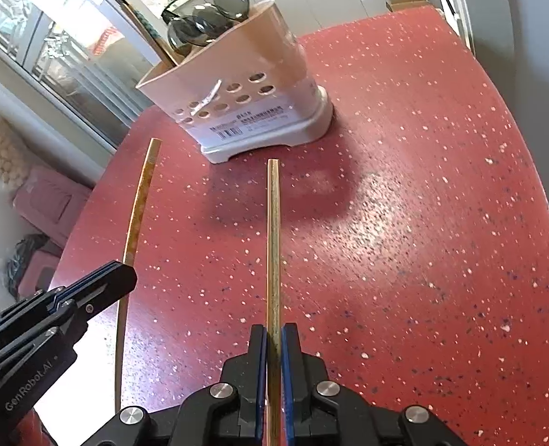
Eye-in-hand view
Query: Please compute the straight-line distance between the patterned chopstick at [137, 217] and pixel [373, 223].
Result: About 157mm apart.
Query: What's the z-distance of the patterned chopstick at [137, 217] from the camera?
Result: Somewhere near 173mm.
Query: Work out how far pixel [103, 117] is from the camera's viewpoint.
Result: It's roughly 998mm from the lens.
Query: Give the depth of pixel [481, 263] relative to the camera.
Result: I'd estimate 139mm.
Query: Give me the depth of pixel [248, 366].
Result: Maybe 83mm.
